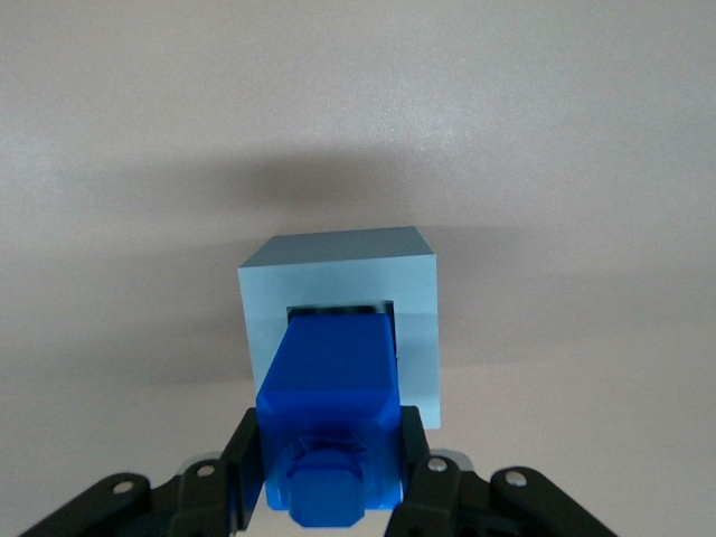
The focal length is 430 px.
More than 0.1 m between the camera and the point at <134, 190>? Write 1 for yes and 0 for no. 1
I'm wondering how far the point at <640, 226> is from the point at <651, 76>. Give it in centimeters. 8.7 cm
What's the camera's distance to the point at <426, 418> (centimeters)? 21.3 cm
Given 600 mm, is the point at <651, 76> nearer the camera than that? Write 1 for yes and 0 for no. 1
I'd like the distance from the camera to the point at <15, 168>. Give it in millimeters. 258 mm
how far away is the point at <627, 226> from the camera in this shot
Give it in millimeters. 268 mm
